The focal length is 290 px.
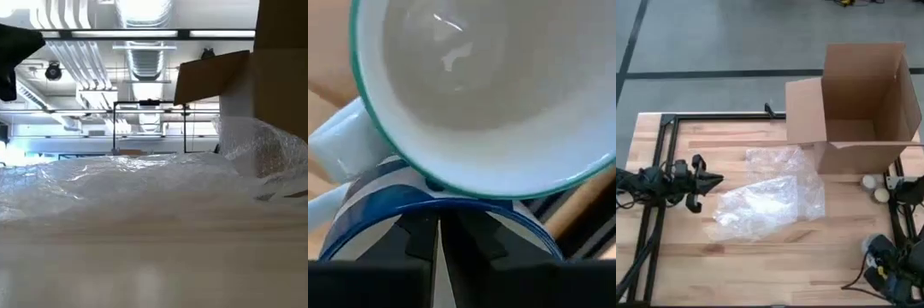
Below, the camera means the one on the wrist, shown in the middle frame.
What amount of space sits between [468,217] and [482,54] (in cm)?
10.3

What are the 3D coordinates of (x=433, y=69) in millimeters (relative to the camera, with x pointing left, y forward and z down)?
(16, 158, -46)

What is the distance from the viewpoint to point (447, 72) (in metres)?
0.160

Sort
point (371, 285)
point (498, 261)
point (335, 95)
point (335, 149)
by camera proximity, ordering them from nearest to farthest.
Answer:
point (371, 285), point (498, 261), point (335, 149), point (335, 95)

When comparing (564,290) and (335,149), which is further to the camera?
(335,149)

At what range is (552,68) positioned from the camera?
133 mm

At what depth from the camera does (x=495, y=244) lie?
66 millimetres

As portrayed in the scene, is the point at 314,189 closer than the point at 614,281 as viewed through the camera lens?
No

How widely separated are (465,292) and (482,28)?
127 mm

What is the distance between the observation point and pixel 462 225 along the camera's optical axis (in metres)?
0.076

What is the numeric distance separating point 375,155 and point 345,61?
76 millimetres

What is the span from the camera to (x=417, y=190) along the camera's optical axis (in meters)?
0.095

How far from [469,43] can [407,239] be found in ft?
0.400

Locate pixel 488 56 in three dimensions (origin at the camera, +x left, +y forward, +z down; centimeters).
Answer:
(-1.3, 15.5, -5.1)

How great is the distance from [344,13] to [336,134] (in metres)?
0.083

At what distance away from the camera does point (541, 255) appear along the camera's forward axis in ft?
0.209

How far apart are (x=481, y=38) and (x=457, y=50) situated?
14 mm

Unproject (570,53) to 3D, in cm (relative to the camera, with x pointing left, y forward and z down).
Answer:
(-4.4, 12.8, -4.2)

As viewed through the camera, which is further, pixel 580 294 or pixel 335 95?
pixel 335 95

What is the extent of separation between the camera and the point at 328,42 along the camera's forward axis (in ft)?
0.495

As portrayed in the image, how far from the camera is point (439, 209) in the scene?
0.088 m

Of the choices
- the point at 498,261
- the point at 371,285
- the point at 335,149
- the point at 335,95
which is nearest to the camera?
the point at 371,285

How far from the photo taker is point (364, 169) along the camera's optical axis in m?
0.113
